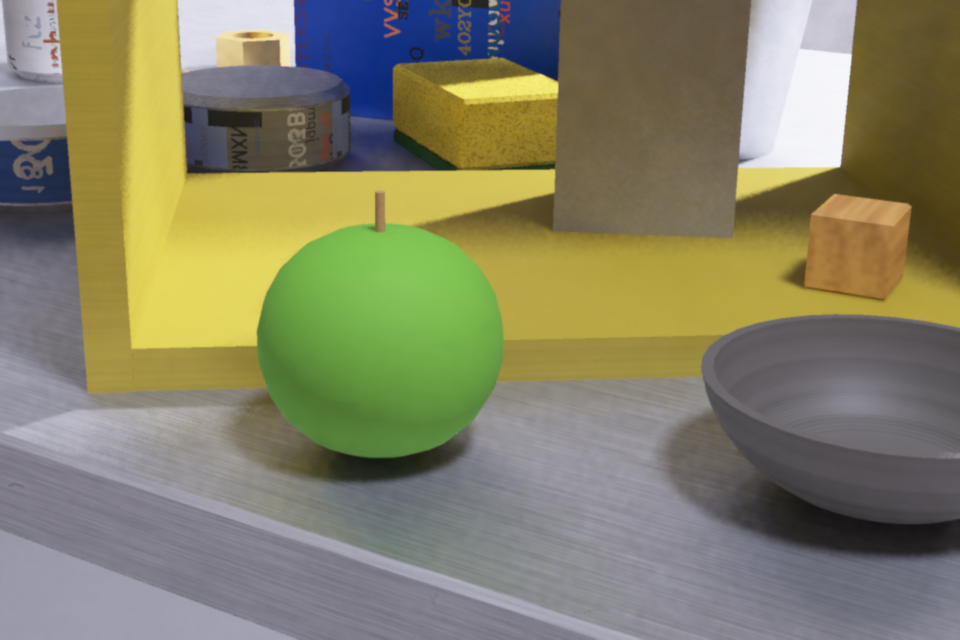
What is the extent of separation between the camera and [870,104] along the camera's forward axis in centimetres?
59.0

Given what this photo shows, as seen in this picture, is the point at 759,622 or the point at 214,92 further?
the point at 214,92

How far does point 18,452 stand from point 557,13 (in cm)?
39.6

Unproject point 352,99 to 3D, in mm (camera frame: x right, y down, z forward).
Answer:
(-65, -113, 760)

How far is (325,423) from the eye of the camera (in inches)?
14.07

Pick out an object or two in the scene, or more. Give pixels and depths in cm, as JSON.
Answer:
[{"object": "bowl", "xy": [850, 402], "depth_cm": 39.6}, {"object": "nut", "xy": [253, 48], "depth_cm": 85.7}]

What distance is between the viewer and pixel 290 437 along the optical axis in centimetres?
39.1

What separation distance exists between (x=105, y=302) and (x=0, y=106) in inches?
9.23

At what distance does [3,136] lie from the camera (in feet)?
1.876

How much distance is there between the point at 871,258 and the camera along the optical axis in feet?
1.506

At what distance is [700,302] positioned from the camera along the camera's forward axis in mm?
458

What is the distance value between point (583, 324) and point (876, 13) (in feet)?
0.741

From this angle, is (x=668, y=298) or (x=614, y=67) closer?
(x=668, y=298)

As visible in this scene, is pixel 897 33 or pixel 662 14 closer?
pixel 662 14

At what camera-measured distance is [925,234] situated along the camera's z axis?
1.746 feet

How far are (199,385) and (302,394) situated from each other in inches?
2.91

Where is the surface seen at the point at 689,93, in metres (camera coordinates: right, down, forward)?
(0.072, -0.078, 0.508)

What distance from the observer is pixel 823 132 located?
74.6 cm
